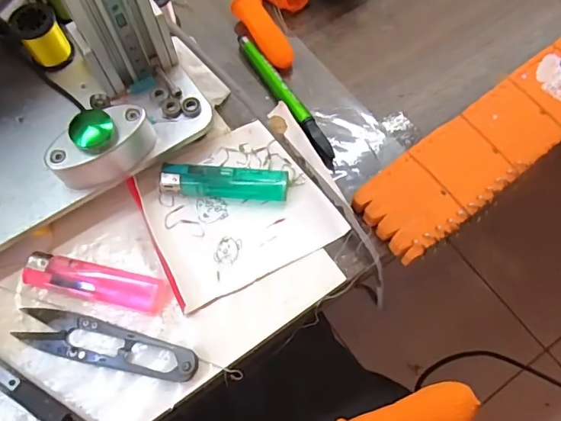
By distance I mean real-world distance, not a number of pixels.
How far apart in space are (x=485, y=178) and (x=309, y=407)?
213 millimetres

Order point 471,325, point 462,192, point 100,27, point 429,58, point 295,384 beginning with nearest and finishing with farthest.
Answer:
point 100,27 < point 462,192 < point 429,58 < point 295,384 < point 471,325

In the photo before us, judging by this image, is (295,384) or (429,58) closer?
(429,58)

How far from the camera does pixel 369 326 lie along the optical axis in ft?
2.937

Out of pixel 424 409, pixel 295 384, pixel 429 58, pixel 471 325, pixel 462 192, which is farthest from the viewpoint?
pixel 471 325

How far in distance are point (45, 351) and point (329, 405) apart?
209mm

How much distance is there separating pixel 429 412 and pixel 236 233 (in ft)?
0.468

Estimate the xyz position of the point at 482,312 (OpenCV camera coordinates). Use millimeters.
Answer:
(401, 202, 942)

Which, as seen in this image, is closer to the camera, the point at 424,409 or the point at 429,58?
the point at 424,409

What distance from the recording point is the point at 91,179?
271 millimetres

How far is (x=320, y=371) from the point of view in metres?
0.378

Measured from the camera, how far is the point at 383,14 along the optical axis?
1.147ft

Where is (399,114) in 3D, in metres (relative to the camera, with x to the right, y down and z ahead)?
(0.078, -0.063, 0.314)

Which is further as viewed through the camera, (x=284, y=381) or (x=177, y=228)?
(x=284, y=381)

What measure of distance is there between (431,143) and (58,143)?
216mm

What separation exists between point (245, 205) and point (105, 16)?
5.04 inches

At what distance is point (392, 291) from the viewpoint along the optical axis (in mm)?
938

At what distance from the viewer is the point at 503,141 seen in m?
0.292

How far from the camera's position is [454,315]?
940 millimetres

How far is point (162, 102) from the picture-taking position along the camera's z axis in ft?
0.960

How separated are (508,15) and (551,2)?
0.036m

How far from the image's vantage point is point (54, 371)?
0.256 metres

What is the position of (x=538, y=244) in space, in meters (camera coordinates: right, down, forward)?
(0.536, 0.071, 0.988)
